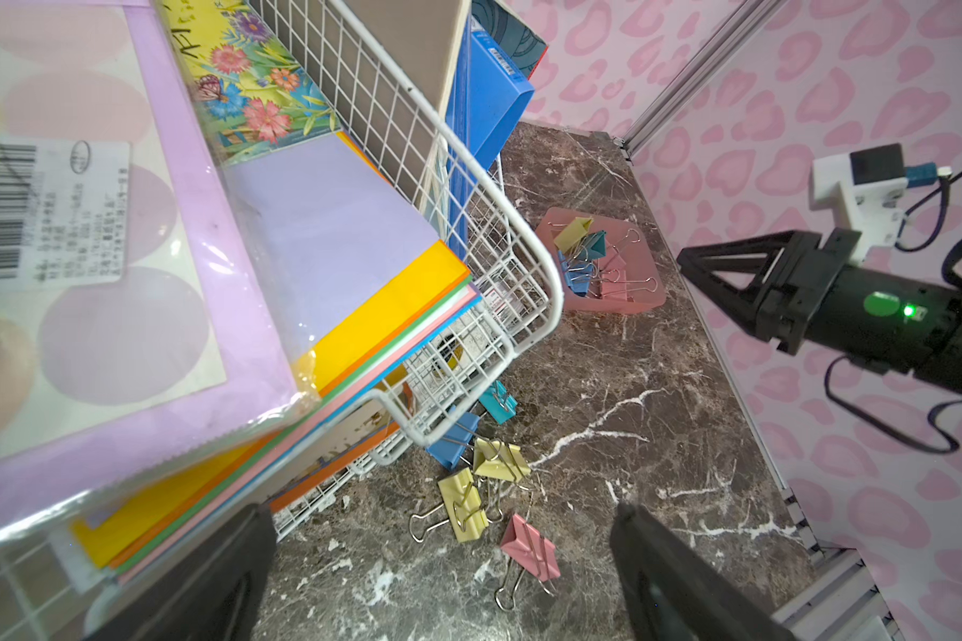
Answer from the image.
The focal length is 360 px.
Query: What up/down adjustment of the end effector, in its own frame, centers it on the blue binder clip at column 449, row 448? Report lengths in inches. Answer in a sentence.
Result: The up/down move of the end effector in its own frame that lines it up with the blue binder clip at column 449, row 448 is 6.4 inches down.
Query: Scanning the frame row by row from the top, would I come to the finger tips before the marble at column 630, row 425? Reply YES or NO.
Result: NO.
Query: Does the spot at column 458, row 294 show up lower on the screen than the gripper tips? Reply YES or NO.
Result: NO.
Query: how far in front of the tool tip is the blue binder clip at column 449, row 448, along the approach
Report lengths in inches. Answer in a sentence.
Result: Along where the gripper points, the separation between its tips and the blue binder clip at column 449, row 448 is 7.3 inches.
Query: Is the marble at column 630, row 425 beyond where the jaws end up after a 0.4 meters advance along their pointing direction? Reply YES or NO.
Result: NO
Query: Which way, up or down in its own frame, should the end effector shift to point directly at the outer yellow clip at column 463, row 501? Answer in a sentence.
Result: In the gripper's own frame, pointing straight at the outer yellow clip at column 463, row 501 requires the gripper to move down.
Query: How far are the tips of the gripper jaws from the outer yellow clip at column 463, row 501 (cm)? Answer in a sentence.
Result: The distance separating the outer yellow clip at column 463, row 501 from the fingertips is 22.8 centimeters.
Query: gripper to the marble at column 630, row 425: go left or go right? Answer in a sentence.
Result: Relative to the end effector, the marble at column 630, row 425 falls on the right.
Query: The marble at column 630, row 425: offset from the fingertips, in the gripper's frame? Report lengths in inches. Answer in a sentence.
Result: The TCP reaches the marble at column 630, row 425 after a tool-frame translation of 9.2 inches right, 8.8 inches down and 10.9 inches forward.
